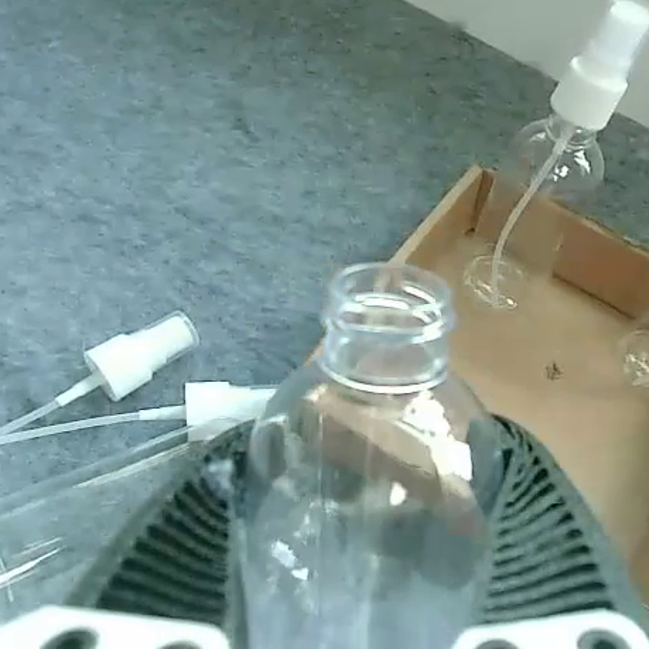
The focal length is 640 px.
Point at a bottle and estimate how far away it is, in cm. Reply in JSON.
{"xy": [373, 472], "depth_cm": 9.9}
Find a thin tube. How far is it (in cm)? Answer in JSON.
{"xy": [563, 139], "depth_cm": 24.7}
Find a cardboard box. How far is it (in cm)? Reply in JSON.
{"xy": [648, 454], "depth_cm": 28.4}
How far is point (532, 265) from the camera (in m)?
0.294
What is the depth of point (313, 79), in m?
0.404
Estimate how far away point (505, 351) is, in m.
0.305
